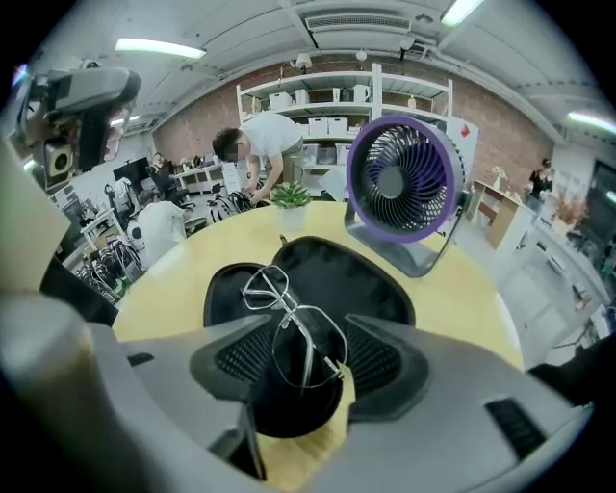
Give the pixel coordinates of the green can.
no green can in view

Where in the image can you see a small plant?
[291, 197]

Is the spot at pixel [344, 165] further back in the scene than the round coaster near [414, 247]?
not in this picture

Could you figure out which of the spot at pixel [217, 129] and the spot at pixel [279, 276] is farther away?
the spot at pixel [217, 129]

